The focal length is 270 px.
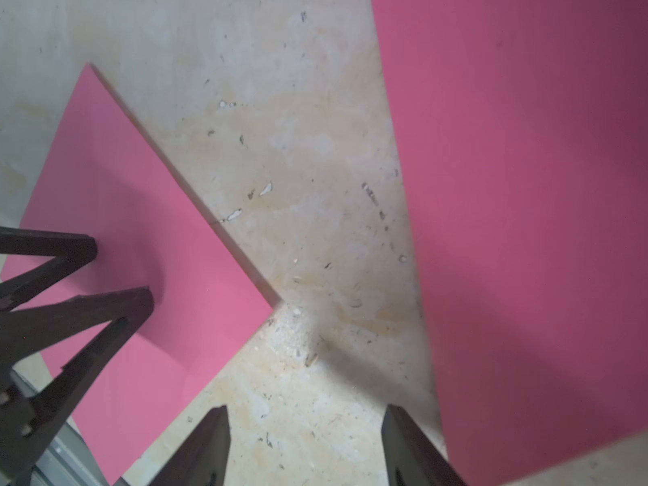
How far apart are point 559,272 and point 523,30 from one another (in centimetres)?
7.6

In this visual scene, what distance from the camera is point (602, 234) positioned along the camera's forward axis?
9.3 centimetres

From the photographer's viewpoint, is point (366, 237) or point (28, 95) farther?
point (28, 95)

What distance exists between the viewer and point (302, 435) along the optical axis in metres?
0.13

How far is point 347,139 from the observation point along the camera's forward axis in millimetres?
116

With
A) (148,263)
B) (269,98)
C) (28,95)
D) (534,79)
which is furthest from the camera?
(28,95)

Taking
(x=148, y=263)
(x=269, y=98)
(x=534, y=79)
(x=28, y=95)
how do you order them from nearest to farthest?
(x=534, y=79) → (x=269, y=98) → (x=148, y=263) → (x=28, y=95)

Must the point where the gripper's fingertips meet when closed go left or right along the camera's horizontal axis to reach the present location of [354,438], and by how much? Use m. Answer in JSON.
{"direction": "right", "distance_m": 0.019}

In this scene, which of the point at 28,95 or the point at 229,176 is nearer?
the point at 229,176

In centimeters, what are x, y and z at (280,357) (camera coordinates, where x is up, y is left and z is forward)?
(-5.3, 2.2, 13.0)

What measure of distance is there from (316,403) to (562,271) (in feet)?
0.35

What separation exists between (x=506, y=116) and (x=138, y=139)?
17.7 centimetres

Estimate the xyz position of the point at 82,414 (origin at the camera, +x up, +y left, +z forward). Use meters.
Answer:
(-0.116, 0.176, 0.181)

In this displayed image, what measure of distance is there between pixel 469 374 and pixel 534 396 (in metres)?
0.02

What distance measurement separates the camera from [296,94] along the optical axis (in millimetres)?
122

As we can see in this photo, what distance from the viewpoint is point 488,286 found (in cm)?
10.2

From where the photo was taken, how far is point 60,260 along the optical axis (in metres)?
0.15

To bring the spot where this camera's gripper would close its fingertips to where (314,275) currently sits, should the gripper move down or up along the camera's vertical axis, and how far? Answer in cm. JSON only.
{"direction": "up", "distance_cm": 4.1}

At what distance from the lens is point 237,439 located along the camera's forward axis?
14.0 centimetres

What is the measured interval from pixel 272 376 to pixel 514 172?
128 millimetres

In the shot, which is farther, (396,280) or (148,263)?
(148,263)

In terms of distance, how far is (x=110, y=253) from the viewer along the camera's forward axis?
163 mm

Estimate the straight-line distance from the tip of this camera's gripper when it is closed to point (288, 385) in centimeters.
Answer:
4.0

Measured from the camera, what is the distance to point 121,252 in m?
0.16

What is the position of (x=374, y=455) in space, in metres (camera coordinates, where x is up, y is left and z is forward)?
(-0.088, -0.022, 0.118)

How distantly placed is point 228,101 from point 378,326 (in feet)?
0.40

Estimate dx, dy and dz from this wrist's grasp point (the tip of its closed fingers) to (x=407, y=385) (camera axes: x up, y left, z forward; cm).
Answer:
(0.0, -3.9, 2.0)
